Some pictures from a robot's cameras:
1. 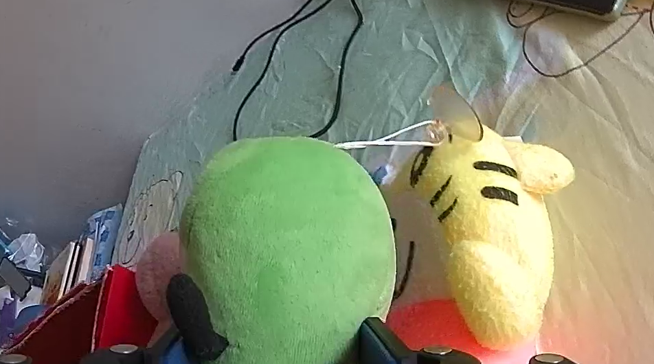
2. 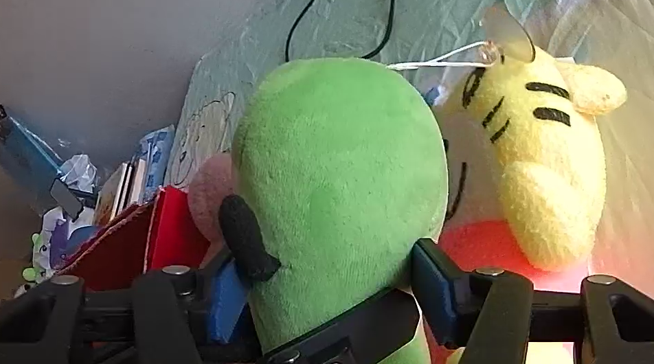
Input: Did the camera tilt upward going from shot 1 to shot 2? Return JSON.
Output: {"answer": "no"}
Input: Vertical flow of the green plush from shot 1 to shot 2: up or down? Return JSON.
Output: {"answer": "up"}
